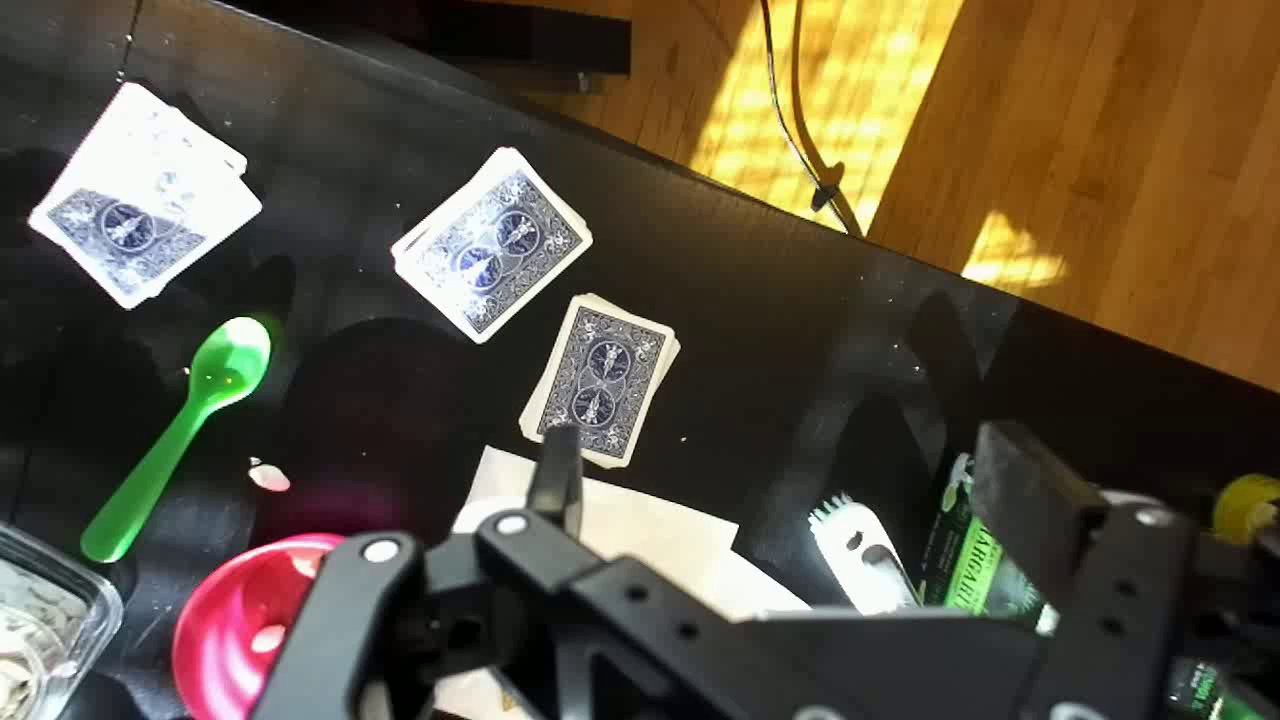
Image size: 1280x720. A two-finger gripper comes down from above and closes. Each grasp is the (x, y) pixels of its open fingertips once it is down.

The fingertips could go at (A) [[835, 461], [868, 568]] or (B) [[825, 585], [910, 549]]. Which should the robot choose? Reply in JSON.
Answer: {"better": "B", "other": "finger_hits_object"}

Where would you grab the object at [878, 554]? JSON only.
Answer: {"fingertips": [[817, 588], [917, 546]]}

